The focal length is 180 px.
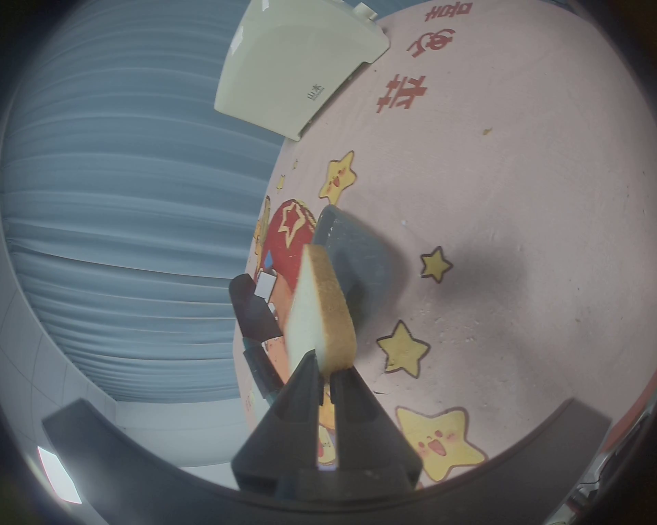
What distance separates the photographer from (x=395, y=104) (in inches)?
4.61

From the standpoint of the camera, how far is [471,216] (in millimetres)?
75

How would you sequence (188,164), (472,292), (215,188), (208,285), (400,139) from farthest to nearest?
(208,285) → (215,188) → (188,164) → (400,139) → (472,292)

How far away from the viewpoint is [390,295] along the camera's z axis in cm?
11.2

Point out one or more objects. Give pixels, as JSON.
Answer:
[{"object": "bread", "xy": [320, 318]}]

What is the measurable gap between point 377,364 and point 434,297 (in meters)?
0.063

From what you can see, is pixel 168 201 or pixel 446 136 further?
pixel 168 201

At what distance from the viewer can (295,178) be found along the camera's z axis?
0.276m

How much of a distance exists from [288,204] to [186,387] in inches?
115.00

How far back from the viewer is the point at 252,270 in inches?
17.77

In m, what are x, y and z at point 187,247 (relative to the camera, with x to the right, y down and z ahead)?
(-0.775, -0.082, 0.818)

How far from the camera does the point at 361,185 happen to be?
5.72 inches

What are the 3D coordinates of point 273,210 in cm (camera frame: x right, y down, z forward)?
(-11.1, -10.5, 34.4)

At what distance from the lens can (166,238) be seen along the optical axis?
0.724 metres

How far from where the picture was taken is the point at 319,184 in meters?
0.206

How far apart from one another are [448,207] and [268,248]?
1.041ft

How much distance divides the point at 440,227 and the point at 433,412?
0.109 m

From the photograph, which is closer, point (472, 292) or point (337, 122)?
point (472, 292)
